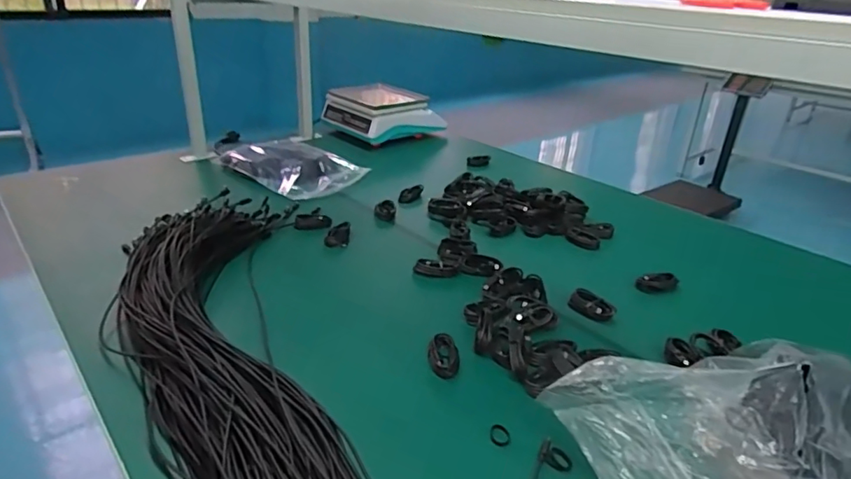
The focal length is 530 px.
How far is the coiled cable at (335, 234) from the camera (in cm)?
106.5
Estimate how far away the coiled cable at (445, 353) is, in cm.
74.3
